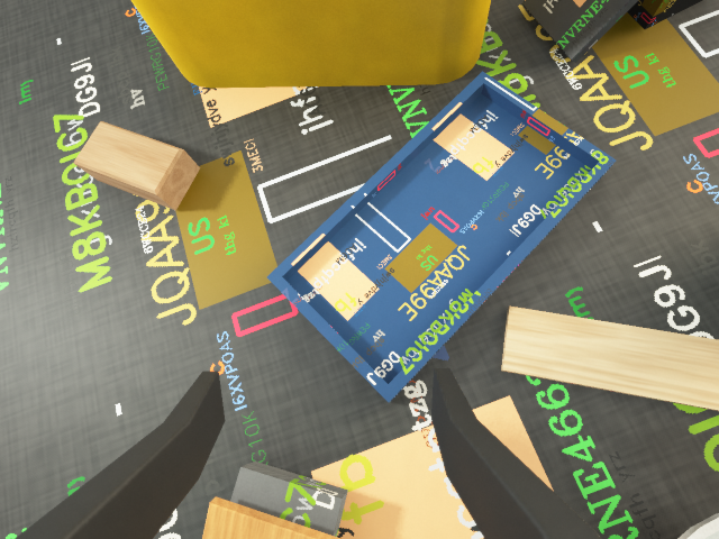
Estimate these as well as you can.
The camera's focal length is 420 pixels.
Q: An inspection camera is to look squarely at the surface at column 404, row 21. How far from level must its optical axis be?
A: About 0°
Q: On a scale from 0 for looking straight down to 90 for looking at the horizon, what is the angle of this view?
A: About 18°
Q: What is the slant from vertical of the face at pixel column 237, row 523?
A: About 74°
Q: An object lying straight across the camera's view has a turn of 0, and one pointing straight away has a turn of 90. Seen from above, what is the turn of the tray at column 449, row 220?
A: About 45°
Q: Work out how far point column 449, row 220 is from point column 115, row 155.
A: About 0.175m
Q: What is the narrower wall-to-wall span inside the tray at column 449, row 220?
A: About 0.069m
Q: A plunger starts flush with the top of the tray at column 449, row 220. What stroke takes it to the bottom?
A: About 0.008m
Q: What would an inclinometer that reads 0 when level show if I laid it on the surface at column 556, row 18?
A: About 49°
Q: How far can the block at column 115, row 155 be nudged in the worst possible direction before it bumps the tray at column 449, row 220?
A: About 0.071m
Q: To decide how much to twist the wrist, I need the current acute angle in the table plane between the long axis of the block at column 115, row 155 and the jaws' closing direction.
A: About 24°
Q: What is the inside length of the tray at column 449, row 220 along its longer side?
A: About 0.142m
